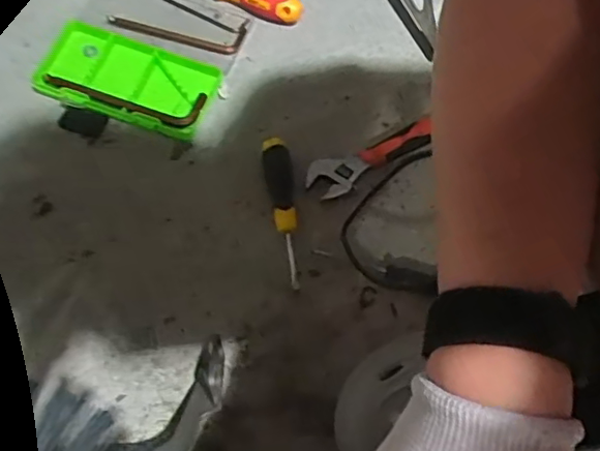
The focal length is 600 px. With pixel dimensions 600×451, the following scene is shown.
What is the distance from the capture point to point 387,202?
2.054ft

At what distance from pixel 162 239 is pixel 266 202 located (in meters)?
0.110

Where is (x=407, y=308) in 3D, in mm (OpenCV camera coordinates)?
(102, 79, 570)

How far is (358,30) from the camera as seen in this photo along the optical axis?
737 millimetres

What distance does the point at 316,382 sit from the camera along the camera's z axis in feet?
1.777

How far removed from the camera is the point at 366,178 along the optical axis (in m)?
0.632

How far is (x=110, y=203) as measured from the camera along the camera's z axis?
59.7 cm

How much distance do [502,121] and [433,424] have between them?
0.400 ft

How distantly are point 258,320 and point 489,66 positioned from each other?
0.363 m

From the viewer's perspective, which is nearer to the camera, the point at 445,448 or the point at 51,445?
the point at 445,448

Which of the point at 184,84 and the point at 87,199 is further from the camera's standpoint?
the point at 184,84

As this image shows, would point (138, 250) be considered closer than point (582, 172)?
No

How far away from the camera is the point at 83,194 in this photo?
60.0 centimetres

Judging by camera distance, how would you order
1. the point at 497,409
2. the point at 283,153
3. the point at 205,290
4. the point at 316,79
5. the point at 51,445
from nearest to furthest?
the point at 497,409
the point at 51,445
the point at 205,290
the point at 283,153
the point at 316,79

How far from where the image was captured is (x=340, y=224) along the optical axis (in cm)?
61.0

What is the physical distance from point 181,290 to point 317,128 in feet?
0.753

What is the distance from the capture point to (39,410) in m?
0.508

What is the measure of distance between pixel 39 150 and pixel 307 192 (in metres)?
0.280

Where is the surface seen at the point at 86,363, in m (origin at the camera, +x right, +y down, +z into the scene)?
(-0.189, 0.122, 0.532)

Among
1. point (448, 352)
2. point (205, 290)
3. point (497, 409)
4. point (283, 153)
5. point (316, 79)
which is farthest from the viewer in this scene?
point (316, 79)

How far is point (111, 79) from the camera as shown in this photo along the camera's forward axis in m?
0.661

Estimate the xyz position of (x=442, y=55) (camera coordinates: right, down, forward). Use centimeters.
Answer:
(6.6, -7.9, 27.8)

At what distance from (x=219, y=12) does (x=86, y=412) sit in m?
0.471
